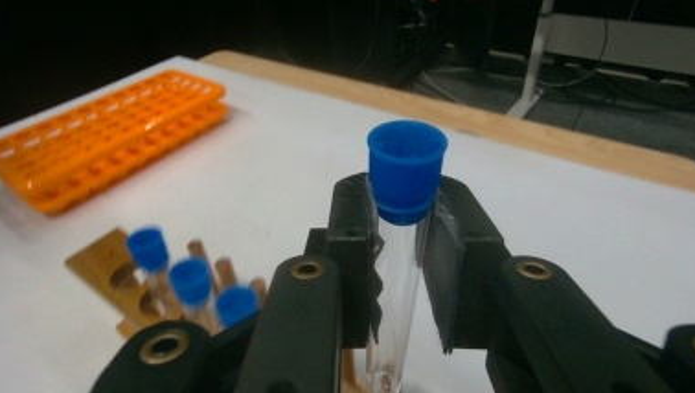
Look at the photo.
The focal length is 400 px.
In this image, is the racked tubes at pixel [190, 285] over 0.09 m away from the camera? Yes or no? yes
how far away is the spot at pixel [613, 274] from the camera in this shot
Roughly is fine. about 0.30 m
Does the spot at pixel [635, 179] or the spot at pixel [344, 26] sit farther from the camera? the spot at pixel [344, 26]
So how far away from us is the spot at pixel [339, 322] in this picture? Roughly is fine. about 0.06 m
between the spot at pixel [534, 76] and the spot at pixel [230, 353] which is further from camera the spot at pixel [534, 76]
is the spot at pixel [521, 201] further away than 0.6 m from cam
Yes or no? no
Measure how far the spot at pixel [521, 201] and the racked tubes at pixel [190, 285] are from each other. Roughly is fine. about 0.31 m
